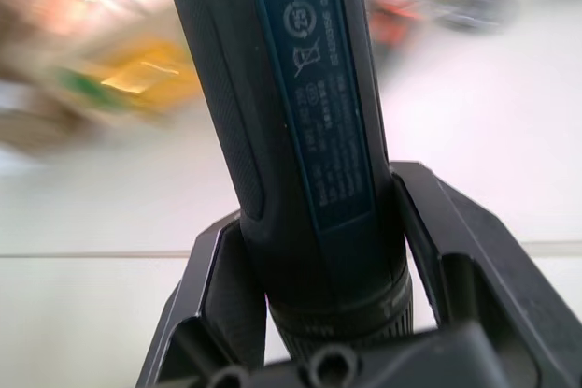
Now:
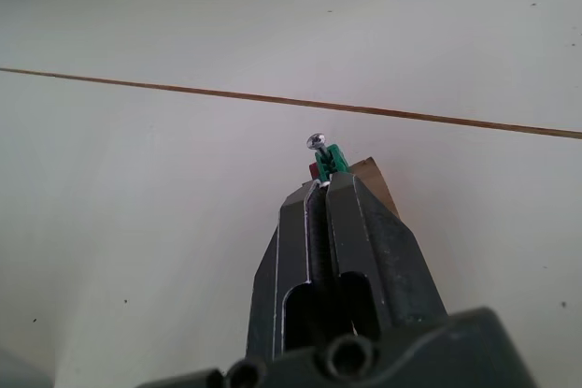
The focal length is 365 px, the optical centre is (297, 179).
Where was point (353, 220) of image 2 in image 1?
on the gripper
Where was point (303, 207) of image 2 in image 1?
on the gripper
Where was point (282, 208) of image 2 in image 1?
on the gripper
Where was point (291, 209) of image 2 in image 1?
on the gripper
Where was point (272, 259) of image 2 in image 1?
on the gripper
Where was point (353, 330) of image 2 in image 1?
on the gripper
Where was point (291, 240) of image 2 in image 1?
on the gripper
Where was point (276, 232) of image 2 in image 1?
on the gripper
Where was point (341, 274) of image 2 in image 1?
on the gripper
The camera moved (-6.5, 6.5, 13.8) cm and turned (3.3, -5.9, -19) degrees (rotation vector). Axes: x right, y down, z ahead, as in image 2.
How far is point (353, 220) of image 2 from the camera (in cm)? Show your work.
Match in image 1: it moves with the camera, so can't triangulate
Depth ≈ 7.0 cm
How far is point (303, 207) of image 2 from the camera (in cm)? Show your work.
Match in image 1: it moves with the camera, so can't triangulate
Depth ≈ 7.7 cm
